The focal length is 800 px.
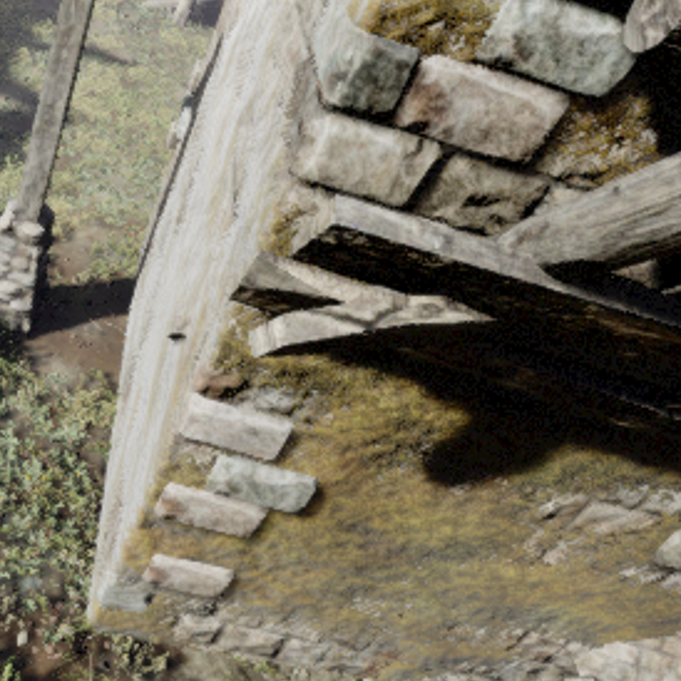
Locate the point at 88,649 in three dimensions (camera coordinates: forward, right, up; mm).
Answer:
(6661, -2179, -2659)

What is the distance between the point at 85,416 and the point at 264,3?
4.67m

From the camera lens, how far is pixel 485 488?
595 cm

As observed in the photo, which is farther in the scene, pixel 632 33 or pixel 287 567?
pixel 287 567

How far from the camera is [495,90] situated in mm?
3931

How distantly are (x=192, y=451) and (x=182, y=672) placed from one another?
2.62 m

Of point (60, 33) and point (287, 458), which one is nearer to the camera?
point (287, 458)

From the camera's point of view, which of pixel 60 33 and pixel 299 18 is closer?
pixel 299 18

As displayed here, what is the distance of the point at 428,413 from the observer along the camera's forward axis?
17.7 ft

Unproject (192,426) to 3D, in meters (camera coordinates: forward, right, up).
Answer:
(5.20, -0.99, -0.56)

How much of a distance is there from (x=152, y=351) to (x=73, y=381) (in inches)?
89.6

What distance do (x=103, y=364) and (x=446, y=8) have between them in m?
6.82

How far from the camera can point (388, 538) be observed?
624 cm

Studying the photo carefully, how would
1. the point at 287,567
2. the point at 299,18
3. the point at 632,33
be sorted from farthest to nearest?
the point at 287,567 > the point at 299,18 > the point at 632,33

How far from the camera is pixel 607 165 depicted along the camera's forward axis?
4.35 meters

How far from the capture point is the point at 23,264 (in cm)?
873

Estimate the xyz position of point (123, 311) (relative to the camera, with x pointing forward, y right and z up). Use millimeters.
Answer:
(10290, -2925, 382)

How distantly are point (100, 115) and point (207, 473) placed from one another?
11280 mm

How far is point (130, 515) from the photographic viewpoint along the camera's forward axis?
604cm

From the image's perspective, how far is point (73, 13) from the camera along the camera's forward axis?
23.3 ft

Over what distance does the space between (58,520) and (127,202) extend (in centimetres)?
629

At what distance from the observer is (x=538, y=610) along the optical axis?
702 cm

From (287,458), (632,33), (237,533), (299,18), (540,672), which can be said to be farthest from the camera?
(540,672)
